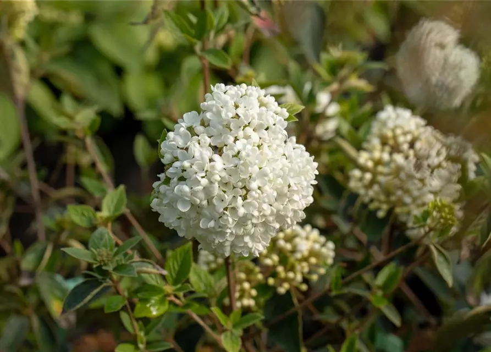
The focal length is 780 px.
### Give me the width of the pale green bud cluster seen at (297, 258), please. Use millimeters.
44 millimetres

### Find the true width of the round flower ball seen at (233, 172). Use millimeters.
79 millimetres

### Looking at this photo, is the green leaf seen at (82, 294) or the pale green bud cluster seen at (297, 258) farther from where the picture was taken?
The pale green bud cluster

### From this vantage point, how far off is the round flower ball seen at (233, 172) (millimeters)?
354 millimetres

